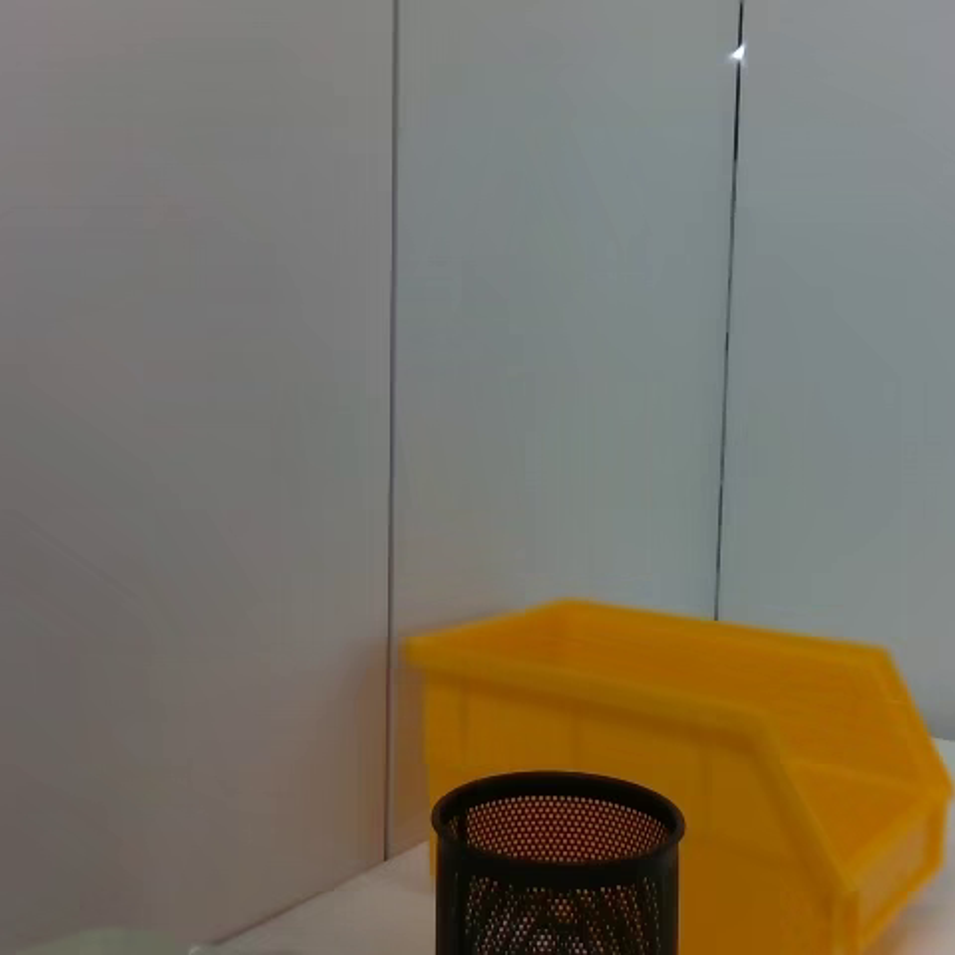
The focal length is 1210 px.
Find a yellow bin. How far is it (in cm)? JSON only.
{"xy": [770, 751], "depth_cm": 46.4}
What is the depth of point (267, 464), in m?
0.517
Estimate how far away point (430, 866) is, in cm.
59.7
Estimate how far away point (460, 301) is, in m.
0.627
